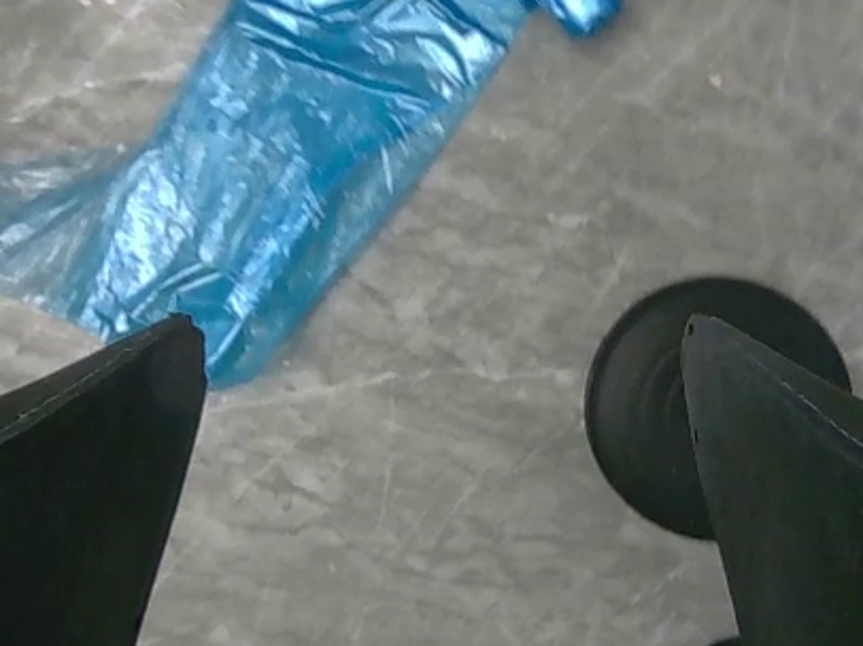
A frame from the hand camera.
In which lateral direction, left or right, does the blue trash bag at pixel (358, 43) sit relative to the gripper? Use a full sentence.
Horizontally, the blue trash bag at pixel (358, 43) is offset from the gripper to the left.

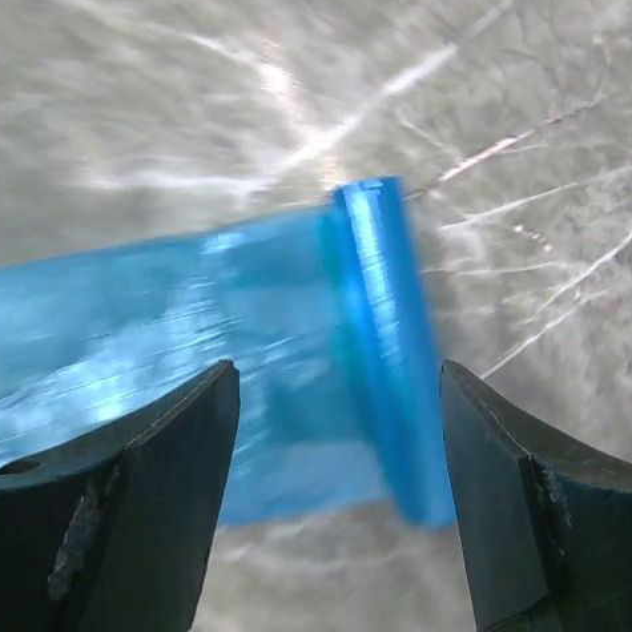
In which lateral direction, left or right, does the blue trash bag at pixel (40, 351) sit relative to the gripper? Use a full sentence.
Horizontally, the blue trash bag at pixel (40, 351) is offset from the gripper to the left.

